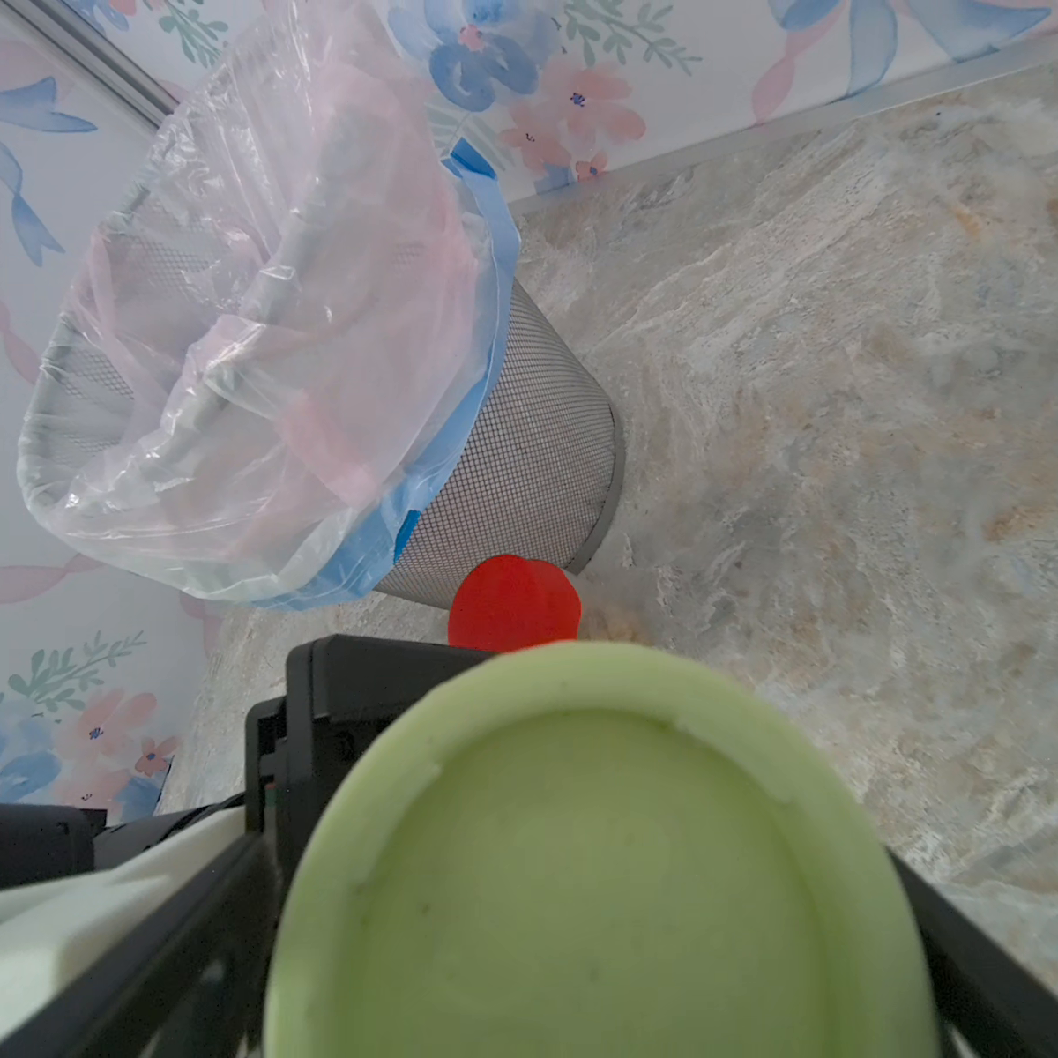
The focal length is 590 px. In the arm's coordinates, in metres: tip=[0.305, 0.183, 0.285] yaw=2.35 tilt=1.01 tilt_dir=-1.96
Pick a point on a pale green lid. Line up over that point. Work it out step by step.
Pale green lid: at (598, 938)
Where the gripper would land: (848, 840)
Offset right in the image ≈ 0.011 m, ignoring height (the point only appears left of the landing spot because of the viewpoint)
Offset up in the image ≈ -0.007 m
Image right, in the arm's axes = (cos(yaw), sin(yaw)) = (cos(2.35), sin(2.35)) = (-0.703, 0.711)
Image up, in the arm's axes = (-sin(yaw), cos(yaw)) = (-0.711, -0.703)
Move = offset right · image right + offset up · image up = 0.011 · (-0.703, 0.711) + (-0.007) · (-0.711, -0.703) = (-0.003, 0.013) m
Goal = tip + move = (0.305, 0.183) + (-0.003, 0.013) = (0.302, 0.196) m
Distance to move = √((-0.003)² + 0.013²) = 0.013 m
Already lined up (within 0.02 m)? 0.013 < 0.02, so yes
